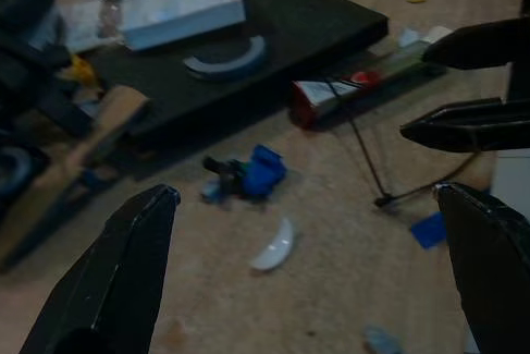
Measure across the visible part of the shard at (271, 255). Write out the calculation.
True size: about 3.6 cm
Endpoints: (260, 272), (294, 225)
Apparent size = sqrt((294 - 260)^2 + (272 - 225)^2) = 58 px
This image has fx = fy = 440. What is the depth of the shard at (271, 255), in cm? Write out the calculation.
Depth = focal length * true size / apparent size = 440 * 3.6 / 58 = 27.3 cm
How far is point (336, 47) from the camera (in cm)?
35.3
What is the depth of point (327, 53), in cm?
35.1
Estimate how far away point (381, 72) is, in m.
0.341
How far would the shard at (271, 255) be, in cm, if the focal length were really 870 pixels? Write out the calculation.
Depth = focal length * true size / apparent size = 870 * 3.6 / 58 = 54.0 cm
